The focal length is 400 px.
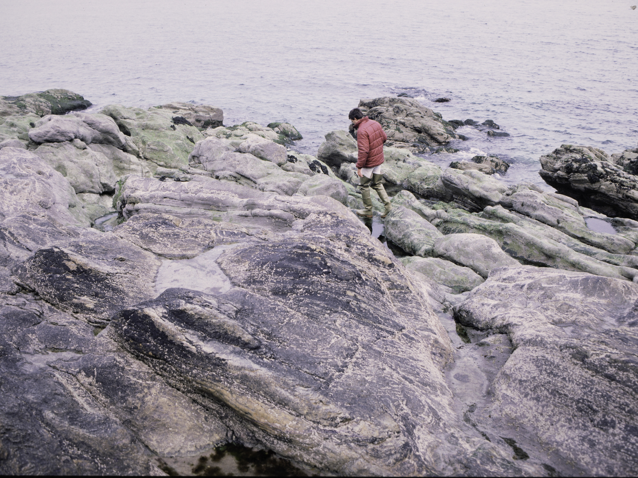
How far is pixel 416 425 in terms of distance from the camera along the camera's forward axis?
5697 millimetres

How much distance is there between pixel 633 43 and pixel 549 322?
3200 inches

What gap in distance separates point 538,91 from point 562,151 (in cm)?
2599

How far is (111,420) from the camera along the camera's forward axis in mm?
5481

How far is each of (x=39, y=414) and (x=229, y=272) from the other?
3.84 m

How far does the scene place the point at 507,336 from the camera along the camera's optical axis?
786 centimetres

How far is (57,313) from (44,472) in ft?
10.1

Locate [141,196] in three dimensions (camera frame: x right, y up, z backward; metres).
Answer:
(-5.44, 1.30, -12.08)

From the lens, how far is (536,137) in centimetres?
3167

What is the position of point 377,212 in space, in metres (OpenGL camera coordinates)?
(2.49, 1.14, -17.05)

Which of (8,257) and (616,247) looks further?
(616,247)

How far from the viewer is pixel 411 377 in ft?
21.3

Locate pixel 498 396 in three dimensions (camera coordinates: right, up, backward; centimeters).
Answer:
(288, -253, -651)

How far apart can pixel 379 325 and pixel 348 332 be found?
0.76 m

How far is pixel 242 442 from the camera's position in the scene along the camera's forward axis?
5.74m

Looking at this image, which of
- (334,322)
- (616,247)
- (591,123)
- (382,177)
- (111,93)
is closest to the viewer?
(334,322)

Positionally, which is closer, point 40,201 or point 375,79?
point 40,201

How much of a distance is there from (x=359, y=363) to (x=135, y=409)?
3376 mm

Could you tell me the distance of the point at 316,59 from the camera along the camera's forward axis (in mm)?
61727

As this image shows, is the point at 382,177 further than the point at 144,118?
No

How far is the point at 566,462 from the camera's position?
5264 mm

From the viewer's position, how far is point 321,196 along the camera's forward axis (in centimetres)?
1202

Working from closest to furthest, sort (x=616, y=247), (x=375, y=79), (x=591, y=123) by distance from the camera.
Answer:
(x=616, y=247) → (x=591, y=123) → (x=375, y=79)
